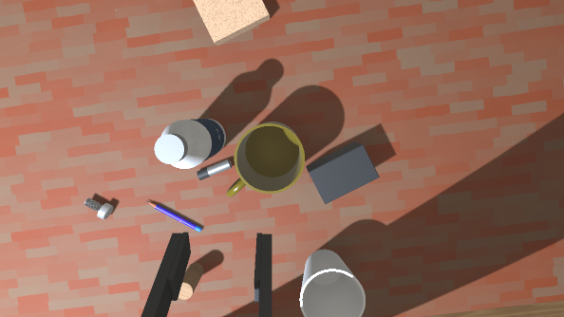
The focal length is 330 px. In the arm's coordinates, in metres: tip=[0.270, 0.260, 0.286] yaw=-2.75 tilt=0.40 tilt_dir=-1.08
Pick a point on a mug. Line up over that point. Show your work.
Mug: pixel (268, 158)
Where the gripper would land: (267, 149)
Error right in the picture ≈ 0.002 m
Error up in the picture ≈ -0.014 m
Picture right, in the arm's axes = (cos(yaw), sin(yaw)) = (cos(-2.75), sin(-2.75)) = (-0.924, -0.382)
Picture up, in the arm's axes = (-sin(yaw), cos(yaw)) = (0.382, -0.924)
Move = error right × picture right + error up × picture up = 0.002 × (-0.924, -0.382) + (-0.014) × (0.382, -0.924) = (-0.007, 0.012) m
Target = tip + move = (0.270, 0.260) + (-0.007, 0.012) = (0.263, 0.272) m
Distance to move = √((-0.007)² + 0.012²) = 0.014 m
Already lined up (within 0.02 m)? 0.014 < 0.02, so yes
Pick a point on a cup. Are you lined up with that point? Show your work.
Cup: pixel (330, 292)
Where the gripper would land: (267, 149)
Error right in the picture ≈ 0.097 m
Error up in the picture ≈ -0.206 m
Picture right, in the arm's axes = (cos(yaw), sin(yaw)) = (cos(-2.75), sin(-2.75)) = (-0.924, -0.382)
Picture up, in the arm's axes = (-sin(yaw), cos(yaw)) = (0.382, -0.924)
Move = error right × picture right + error up × picture up = 0.097 × (-0.924, -0.382) + (-0.206) × (0.382, -0.924) = (-0.168, 0.153) m
Target = tip + move = (0.270, 0.260) + (-0.168, 0.153) = (0.102, 0.413) m
Distance to move = √((-0.168)² + 0.153²) = 0.227 m
Lined up (within 0.02 m)? 0.227 ≥ 0.02, so no
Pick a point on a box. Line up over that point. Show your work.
Box: pixel (342, 172)
Where the gripper would land: (267, 149)
Error right in the picture ≈ 0.102 m
Error up in the picture ≈ -0.023 m
Picture right, in the arm's axes = (cos(yaw), sin(yaw)) = (cos(-2.75), sin(-2.75)) = (-0.924, -0.382)
Picture up, in the arm's axes = (-sin(yaw), cos(yaw)) = (0.382, -0.924)
Move = error right × picture right + error up × picture up = 0.102 × (-0.924, -0.382) + (-0.023) × (0.382, -0.924) = (-0.103, -0.018) m
Target = tip + move = (0.270, 0.260) + (-0.103, -0.018) = (0.167, 0.242) m
Distance to move = √((-0.103)² + (-0.018)²) = 0.105 m
Already lined up (within 0.02 m)? 0.105 ≥ 0.02, so no
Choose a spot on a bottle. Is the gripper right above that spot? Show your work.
Bottle: pixel (190, 142)
Where the gripper would land: (267, 149)
Error right in the picture ≈ -0.075 m
Error up in the picture ≈ 0.020 m
Picture right, in the arm's axes = (cos(yaw), sin(yaw)) = (cos(-2.75), sin(-2.75)) = (-0.924, -0.382)
Picture up, in the arm's axes = (-sin(yaw), cos(yaw)) = (0.382, -0.924)
Move = error right × picture right + error up × picture up = -0.075 × (-0.924, -0.382) + 0.020 × (0.382, -0.924) = (0.077, 0.010) m
Target = tip + move = (0.270, 0.260) + (0.077, 0.010) = (0.347, 0.270) m
Distance to move = √(0.077² + 0.010²) = 0.078 m
Lined up (within 0.02 m)? 0.078 ≥ 0.02, so no
